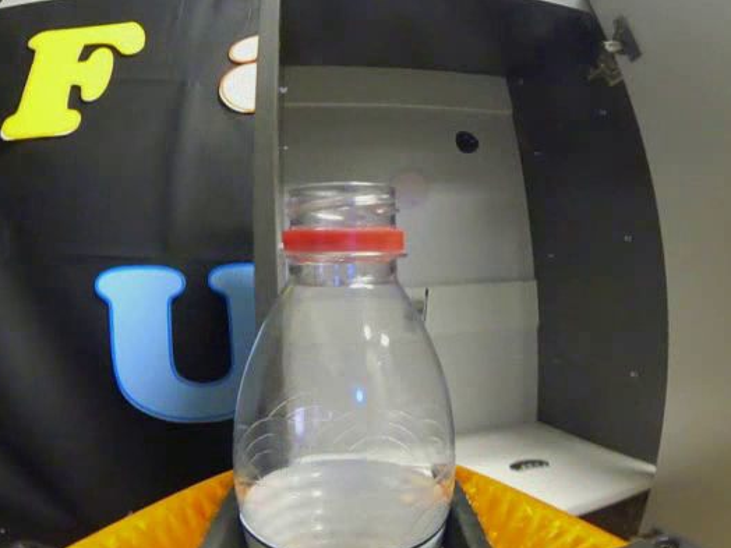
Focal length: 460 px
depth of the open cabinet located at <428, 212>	61 centimetres
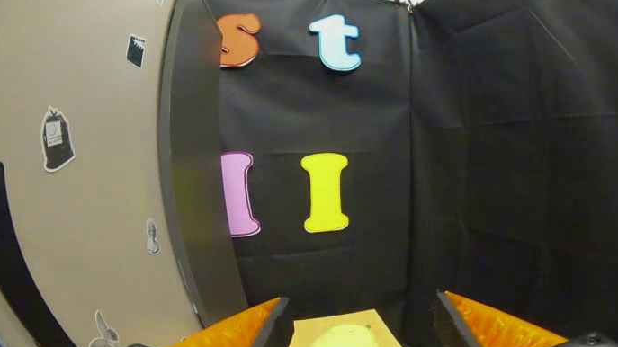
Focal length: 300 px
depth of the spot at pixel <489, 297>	58 centimetres
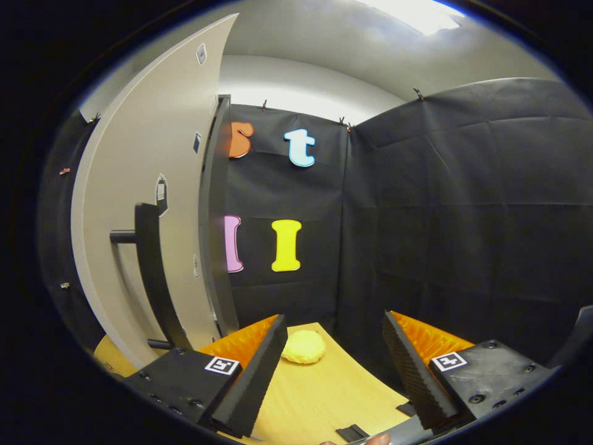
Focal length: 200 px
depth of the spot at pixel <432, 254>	54 centimetres
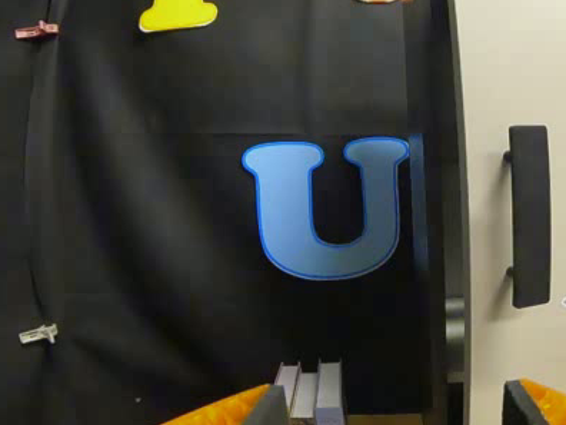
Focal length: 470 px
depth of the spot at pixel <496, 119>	31 centimetres
